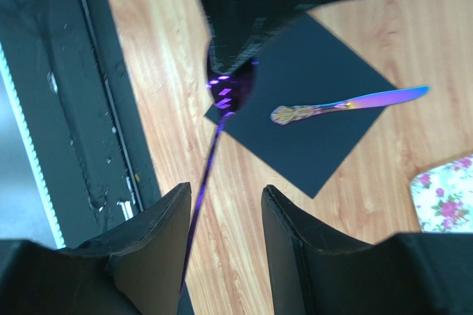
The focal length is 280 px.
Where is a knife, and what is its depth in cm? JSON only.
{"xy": [287, 114], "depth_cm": 39.9}
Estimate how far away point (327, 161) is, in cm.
40.9
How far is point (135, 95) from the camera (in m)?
0.395
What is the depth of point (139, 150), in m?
0.412
